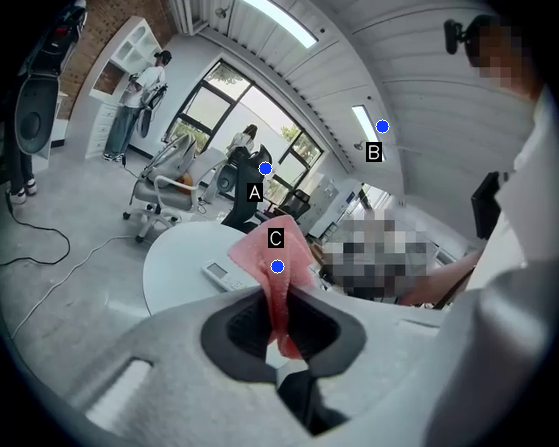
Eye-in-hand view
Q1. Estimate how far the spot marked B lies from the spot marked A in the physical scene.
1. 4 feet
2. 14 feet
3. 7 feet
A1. 3. 7 feet

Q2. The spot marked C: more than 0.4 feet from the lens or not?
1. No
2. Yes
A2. 1. No

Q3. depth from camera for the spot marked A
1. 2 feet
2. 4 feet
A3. 2. 4 feet

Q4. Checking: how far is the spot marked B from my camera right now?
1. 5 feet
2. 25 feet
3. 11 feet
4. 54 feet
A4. 1. 5 feet

